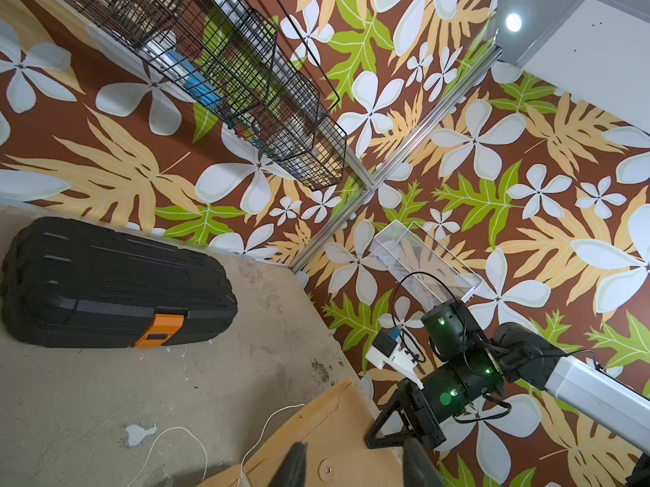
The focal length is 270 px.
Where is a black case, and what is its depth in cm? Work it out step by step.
Position in the image: (90, 279)
Endpoints: (114, 347), (125, 233)
Size in pixels = sqrt((125 - 114)**2 + (347 - 233)**2) = 115 px
True size ~ 13.6 cm
Depth = focal length * true size / size in pixels = 270 * 13.6 / 115 = 31.9 cm
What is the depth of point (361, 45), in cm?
55.4
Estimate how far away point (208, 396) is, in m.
0.38
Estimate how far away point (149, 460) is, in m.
0.28
